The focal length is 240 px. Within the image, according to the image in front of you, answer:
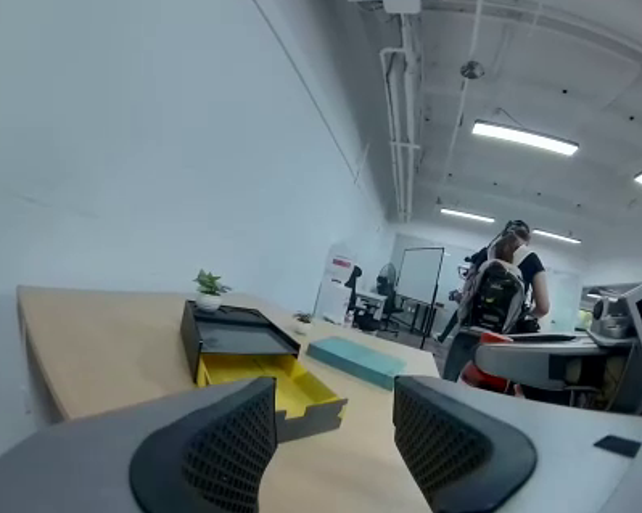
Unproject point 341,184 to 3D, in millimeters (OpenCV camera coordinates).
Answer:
(218, -775, 2522)

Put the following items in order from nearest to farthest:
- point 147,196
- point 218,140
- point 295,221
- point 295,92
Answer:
point 147,196 → point 218,140 → point 295,92 → point 295,221

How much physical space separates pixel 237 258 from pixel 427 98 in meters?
3.551

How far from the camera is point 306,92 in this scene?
1521mm

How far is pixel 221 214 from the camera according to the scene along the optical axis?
3.707 ft

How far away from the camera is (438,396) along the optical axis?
0.236 ft

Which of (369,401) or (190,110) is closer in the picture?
(369,401)

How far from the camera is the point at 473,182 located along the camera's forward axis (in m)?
4.759

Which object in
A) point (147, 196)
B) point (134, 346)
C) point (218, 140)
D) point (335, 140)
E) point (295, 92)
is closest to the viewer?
point (134, 346)

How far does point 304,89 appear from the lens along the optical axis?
1.493m

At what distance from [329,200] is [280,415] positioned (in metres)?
2.153

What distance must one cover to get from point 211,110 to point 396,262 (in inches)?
193.79

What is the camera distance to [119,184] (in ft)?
2.169

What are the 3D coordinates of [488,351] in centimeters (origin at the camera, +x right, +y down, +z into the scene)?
(13.8, 7.9, 16.7)

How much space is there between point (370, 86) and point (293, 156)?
200.6 centimetres

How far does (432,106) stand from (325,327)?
3773 millimetres

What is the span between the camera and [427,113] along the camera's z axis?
334.2 cm

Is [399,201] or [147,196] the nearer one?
[147,196]

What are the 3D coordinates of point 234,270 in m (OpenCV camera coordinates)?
(-0.478, 0.079, 1.301)

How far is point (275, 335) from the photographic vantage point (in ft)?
1.859

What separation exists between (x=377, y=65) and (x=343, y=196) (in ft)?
6.126

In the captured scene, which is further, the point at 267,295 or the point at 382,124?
the point at 382,124

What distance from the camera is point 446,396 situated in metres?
0.071
